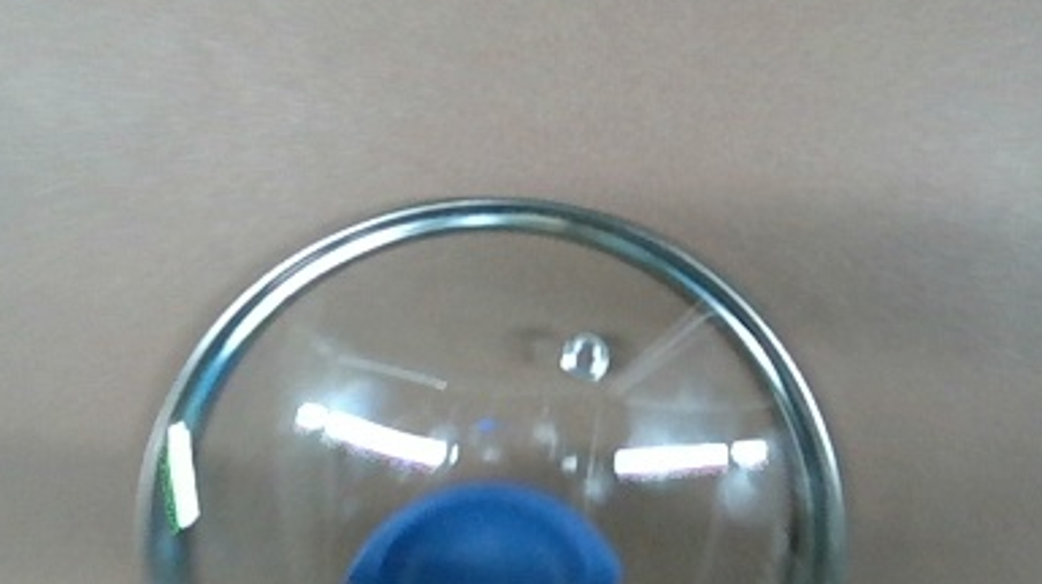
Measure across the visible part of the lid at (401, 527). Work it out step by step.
True size ≈ 17.6 cm
Opposite edges: (144, 527), (840, 527)
Size in the image = 840 - 144 = 696 px
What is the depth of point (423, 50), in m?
0.246
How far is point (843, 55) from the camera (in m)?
0.248
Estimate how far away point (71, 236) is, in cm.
25.2
